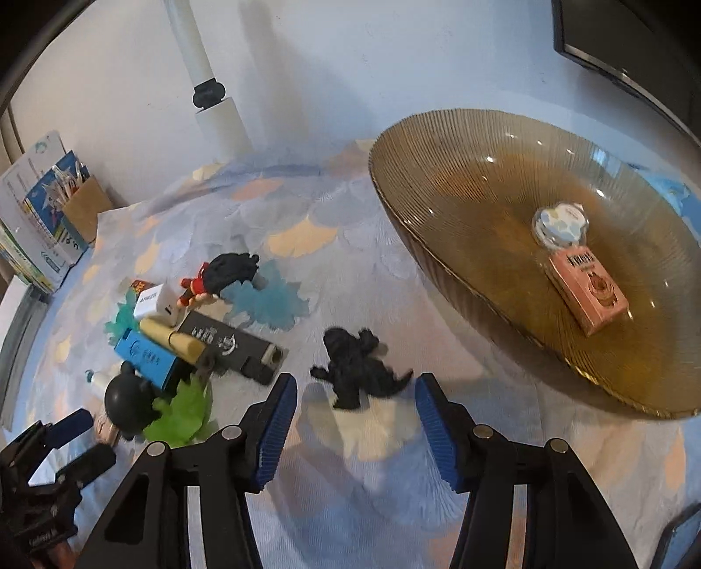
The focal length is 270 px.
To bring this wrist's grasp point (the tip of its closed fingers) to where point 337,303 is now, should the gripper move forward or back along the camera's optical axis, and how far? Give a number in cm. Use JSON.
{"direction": "forward", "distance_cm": 3.4}

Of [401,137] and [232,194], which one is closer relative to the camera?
[401,137]

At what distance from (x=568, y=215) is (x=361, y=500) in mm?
242

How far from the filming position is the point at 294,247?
20.1cm

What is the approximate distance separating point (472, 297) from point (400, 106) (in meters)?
0.300

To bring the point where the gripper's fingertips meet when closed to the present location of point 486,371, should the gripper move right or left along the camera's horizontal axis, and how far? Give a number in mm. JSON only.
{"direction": "right", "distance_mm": 67}

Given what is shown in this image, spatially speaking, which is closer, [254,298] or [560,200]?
[254,298]

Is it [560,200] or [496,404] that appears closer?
[496,404]

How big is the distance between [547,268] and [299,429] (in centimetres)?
18.3

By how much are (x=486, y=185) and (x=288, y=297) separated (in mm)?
187

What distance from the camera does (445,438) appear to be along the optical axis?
0.076m

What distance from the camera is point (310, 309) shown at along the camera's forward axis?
16.4 cm

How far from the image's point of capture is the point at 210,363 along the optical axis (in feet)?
0.452

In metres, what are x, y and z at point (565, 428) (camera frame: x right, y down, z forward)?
(0.107, 0.060, 0.095)

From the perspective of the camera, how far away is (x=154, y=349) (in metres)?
0.136

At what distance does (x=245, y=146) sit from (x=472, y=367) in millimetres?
298

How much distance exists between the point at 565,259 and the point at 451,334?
96 millimetres

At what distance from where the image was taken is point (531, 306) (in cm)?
13.9

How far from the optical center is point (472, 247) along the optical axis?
0.560 feet

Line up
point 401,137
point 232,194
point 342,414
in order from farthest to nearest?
point 232,194 → point 401,137 → point 342,414

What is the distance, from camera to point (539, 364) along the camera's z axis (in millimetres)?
62

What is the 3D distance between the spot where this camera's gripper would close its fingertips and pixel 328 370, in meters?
0.015

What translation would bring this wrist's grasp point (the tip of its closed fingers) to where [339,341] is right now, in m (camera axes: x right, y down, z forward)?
(-0.008, -0.021, 0.003)

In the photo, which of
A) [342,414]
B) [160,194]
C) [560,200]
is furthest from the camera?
[160,194]

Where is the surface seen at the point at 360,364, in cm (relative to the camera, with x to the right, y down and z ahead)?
(0.4, 2.6, 12.6)

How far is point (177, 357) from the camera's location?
0.432 feet

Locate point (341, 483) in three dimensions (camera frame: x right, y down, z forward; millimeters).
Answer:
(-5, 79, 105)
